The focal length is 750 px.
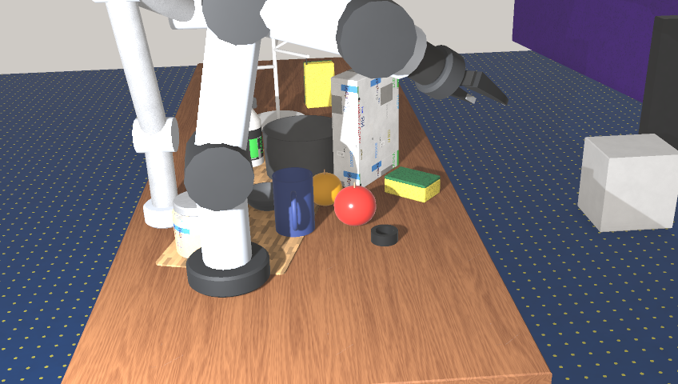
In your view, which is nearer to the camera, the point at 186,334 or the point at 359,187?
the point at 186,334

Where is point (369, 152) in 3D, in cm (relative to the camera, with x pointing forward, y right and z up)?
(149.6, 6.2, 7.9)

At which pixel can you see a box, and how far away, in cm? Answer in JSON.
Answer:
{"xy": [364, 126], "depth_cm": 145.7}

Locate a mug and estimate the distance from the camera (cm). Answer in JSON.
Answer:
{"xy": [293, 202], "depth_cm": 125.0}

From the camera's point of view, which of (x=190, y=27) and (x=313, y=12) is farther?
(x=190, y=27)

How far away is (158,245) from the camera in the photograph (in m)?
1.302

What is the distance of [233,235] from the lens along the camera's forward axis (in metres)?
1.122

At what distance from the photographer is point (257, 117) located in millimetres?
1598

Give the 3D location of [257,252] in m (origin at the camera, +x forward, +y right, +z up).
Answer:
(1.188, -0.129, -0.096)

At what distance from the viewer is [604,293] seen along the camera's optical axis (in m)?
2.618

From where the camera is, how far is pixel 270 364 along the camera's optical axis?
3.225 ft

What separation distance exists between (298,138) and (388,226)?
1.403 feet

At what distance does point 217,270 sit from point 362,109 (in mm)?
469

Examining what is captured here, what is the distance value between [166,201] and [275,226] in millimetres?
203

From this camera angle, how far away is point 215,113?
1.045 meters

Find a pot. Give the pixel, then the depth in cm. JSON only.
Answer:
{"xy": [302, 150], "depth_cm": 148.6}

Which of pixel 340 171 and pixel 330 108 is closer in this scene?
pixel 340 171

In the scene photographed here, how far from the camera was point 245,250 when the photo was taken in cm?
114.8

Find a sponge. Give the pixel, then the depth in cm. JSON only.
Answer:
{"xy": [318, 83], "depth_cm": 169.7}

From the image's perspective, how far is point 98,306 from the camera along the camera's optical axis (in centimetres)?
112.6

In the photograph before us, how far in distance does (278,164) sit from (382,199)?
0.749 feet
